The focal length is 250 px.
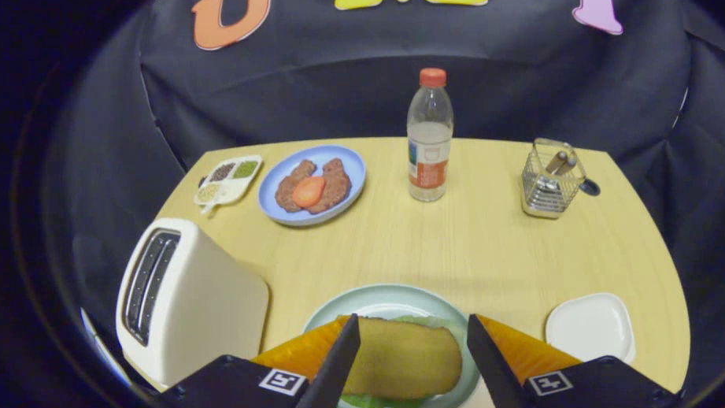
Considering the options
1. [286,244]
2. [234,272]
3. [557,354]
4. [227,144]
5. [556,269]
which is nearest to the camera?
[557,354]

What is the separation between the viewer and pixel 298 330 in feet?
0.942

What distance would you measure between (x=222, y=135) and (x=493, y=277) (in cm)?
89.8

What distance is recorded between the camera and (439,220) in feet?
1.228

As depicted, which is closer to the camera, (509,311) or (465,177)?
(509,311)

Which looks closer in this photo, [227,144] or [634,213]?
[634,213]

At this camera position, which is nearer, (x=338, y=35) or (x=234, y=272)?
(x=234, y=272)

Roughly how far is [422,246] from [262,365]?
0.997 feet

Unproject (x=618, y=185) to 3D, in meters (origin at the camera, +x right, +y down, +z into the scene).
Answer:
(0.555, -0.055, 0.342)

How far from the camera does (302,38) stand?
19.94 inches

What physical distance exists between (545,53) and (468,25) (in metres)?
0.212

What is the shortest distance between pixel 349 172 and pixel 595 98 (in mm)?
730

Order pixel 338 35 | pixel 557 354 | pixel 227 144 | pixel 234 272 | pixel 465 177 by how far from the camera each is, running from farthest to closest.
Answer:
1. pixel 227 144
2. pixel 338 35
3. pixel 465 177
4. pixel 234 272
5. pixel 557 354

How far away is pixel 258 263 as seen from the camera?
0.371 m

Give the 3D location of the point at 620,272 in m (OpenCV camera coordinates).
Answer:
(0.400, 0.127, 0.227)

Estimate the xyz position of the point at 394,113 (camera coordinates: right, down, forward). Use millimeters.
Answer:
(77, -282, 642)

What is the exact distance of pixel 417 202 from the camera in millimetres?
409

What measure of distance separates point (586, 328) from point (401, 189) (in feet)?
1.288

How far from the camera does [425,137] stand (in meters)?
0.314

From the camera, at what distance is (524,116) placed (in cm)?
56.0

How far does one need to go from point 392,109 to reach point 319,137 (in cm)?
23.5

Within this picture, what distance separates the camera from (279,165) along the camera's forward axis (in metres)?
0.499

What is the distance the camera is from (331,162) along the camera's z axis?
488 mm
